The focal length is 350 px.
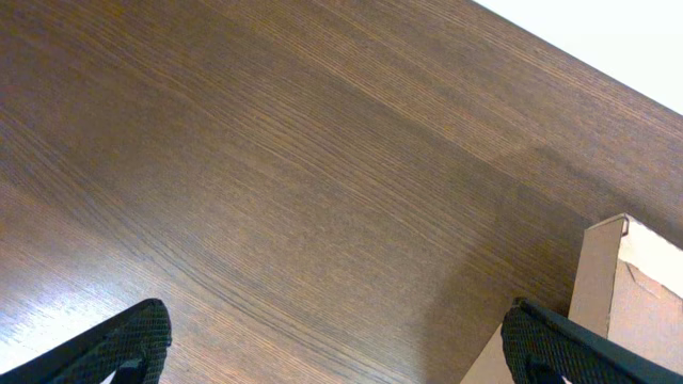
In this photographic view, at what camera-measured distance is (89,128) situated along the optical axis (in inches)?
14.65

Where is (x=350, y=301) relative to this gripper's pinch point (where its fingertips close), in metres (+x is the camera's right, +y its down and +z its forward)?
(0.009, 0.080, 0.270)

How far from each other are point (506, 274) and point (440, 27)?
277 mm

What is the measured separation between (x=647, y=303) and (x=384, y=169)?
27.2 centimetres

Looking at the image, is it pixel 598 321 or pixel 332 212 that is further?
pixel 332 212

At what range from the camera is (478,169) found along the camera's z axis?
371mm

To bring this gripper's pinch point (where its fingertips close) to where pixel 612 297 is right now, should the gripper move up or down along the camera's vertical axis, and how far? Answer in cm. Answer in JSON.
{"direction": "down", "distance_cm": 4.5}

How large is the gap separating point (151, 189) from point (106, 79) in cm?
13.1

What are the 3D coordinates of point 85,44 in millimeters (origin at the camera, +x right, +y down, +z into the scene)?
(-283, -164, 376)

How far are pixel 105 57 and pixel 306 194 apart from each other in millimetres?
269

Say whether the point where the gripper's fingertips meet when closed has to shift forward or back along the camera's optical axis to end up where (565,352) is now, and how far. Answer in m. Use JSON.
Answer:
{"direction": "back", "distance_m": 0.025}

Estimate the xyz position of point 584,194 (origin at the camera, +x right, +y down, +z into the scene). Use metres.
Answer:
(0.260, 0.002, 0.371)

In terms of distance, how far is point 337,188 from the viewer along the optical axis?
37.0cm

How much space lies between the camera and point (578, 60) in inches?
14.86

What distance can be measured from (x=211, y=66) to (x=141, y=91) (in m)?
0.081

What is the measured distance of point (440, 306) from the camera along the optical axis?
14.37 inches

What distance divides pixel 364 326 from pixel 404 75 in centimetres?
27.3

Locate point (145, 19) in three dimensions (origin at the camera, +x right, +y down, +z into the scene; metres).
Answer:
(-0.218, -0.191, 0.378)

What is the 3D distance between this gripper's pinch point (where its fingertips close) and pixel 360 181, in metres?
0.280

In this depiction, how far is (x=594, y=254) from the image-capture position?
0.299 m

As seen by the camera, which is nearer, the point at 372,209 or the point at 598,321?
the point at 598,321

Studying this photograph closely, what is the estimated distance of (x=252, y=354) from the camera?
1.188 feet

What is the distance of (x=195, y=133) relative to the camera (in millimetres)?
372

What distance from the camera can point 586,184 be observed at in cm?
37.1
